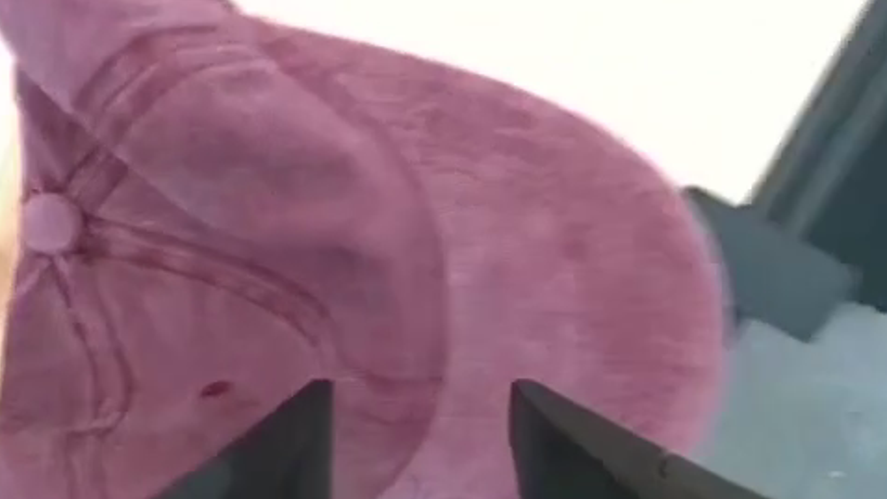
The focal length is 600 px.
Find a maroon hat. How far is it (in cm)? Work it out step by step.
Pixel: (327, 284)
Opposite edges: (20, 245), (709, 248)
Size in the image = √((709 - 20)² + (248 - 245)²) = 689 px
Actual size ≈ 17.9 cm
Depth = focal length × actual size / size in the image = 600 × 17.9 / 689 = 15.6 cm
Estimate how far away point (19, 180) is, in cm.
17.5
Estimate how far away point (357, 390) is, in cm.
16.1
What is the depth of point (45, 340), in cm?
15.6
